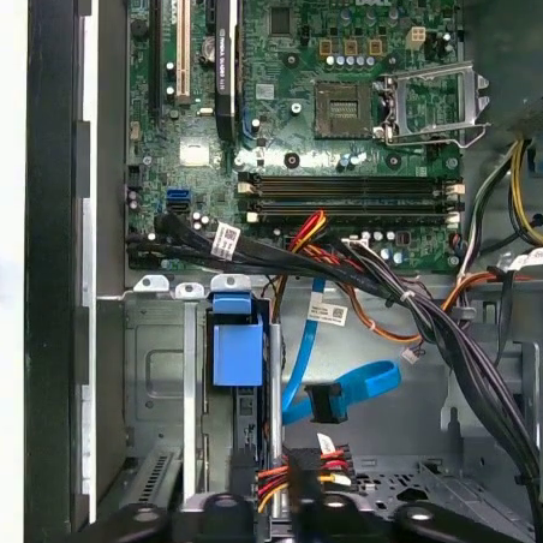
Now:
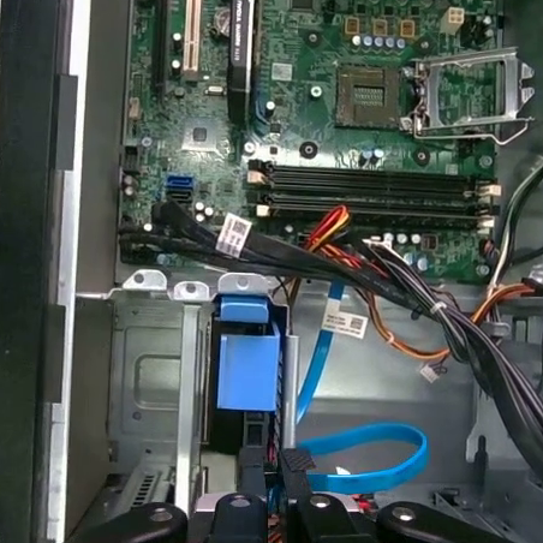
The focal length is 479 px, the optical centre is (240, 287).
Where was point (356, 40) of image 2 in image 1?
[329, 60]
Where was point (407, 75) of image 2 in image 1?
[378, 88]
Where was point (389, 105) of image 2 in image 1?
[363, 116]
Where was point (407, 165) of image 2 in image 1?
[381, 169]
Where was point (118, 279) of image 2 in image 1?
[127, 283]
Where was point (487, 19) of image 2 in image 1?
[446, 36]
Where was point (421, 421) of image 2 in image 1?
[404, 398]
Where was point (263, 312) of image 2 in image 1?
[248, 305]
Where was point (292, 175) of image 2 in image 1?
[278, 184]
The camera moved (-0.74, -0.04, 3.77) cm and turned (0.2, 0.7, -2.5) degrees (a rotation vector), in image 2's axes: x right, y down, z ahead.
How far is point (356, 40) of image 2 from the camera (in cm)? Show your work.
Match in image 1: (329, 60)
Lens distortion: small
With the camera's turn undone = (329, 60) rotated by (-0.2, -0.7, 2.5) degrees = (333, 67)
Disparity in y = 67 - 40 = 27 px
Pixels from centre = 67 - 287 = -220 px
Depth = (focal length * move down - pixels from centre * move ahead) / disparity = (479 * (-0.04) - (-220) * 3.77) / 27 = (-19.16 - (-829.4)) / 27 = 810.24 / 27 = 30.0 cm
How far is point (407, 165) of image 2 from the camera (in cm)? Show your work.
Match in image 1: (381, 169)
Lens distortion: small
With the camera's turn undone = (381, 169) rotated by (-0.2, -0.7, 2.5) degrees = (379, 177)
Disparity in x = 379 - 407 = -28 px
Pixels from centre = 379 - 240 = 139 px
Depth = (focal length * move right - pixels from centre * move ahead) / disparity = (479 * (-0.74) - 139 * 3.77) / (-28) = (-354.46 - 524.03) / (-28) = -878.49 / (-28) = 31.4 cm
